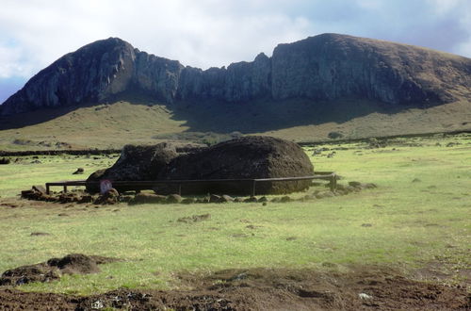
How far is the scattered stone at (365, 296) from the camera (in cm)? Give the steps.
Edge pixels: (358, 295), (372, 297)
Physical size ≈ 25.1 cm
Size in the image = √((372 - 358)² + (297 - 295)²) = 14 px
Focal length ≈ 440 px
Distance from the camera = focal length × physical size / size in the image = 440 × 25.1 / 14 = 788.9 cm
